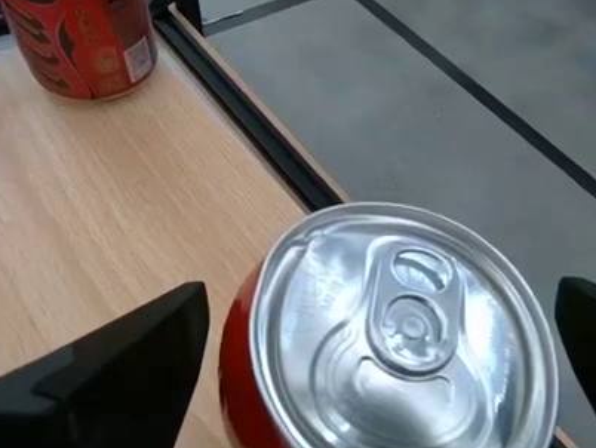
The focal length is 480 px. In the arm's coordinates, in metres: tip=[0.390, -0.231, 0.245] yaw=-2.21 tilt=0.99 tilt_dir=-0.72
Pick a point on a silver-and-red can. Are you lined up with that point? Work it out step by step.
Silver-and-red can: pixel (389, 371)
Where the gripper would land if lowered vertically: (335, 424)
Error right in the image ~ 0.001 m
Error up in the image ~ -0.013 m (measured parallel to the ground, though from here the point appears above the landing spot)
Image right, in the arm's axes = (cos(yaw), sin(yaw)) = (cos(-2.21), sin(-2.21)) = (-0.597, -0.803)
Image up, in the arm's axes = (-sin(yaw), cos(yaw)) = (0.803, -0.597)
Move = error right * image right + error up * image up = 0.001 * (-0.597, -0.803) + (-0.013) * (0.803, -0.597) = (-0.011, 0.007) m
New position = tip + move = (0.390, -0.231) + (-0.011, 0.007) = (0.379, -0.224) m
Distance to move = sqrt((-0.011)**2 + 0.007**2) = 0.013 m
Lined up (within 0.02 m)? 0.013 < 0.02, so yes
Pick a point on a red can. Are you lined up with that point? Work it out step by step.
Red can: pixel (73, 5)
Where the gripper would land if lowered vertically: (335, 424)
Error right in the image ~ -0.123 m
Error up in the image ~ 0.152 m
Image right, in the arm's axes = (cos(yaw), sin(yaw)) = (cos(-2.21), sin(-2.21)) = (-0.597, -0.803)
Image up, in the arm's axes = (-sin(yaw), cos(yaw)) = (0.803, -0.597)
Move = error right * image right + error up * image up = -0.123 * (-0.597, -0.803) + 0.152 * (0.803, -0.597) = (0.195, 0.008) m
New position = tip + move = (0.390, -0.231) + (0.195, 0.008) = (0.585, -0.223) m
Distance to move = sqrt(0.195**2 + 0.008**2) = 0.195 m
Lined up (within 0.02 m)? 0.195 >= 0.02, so no
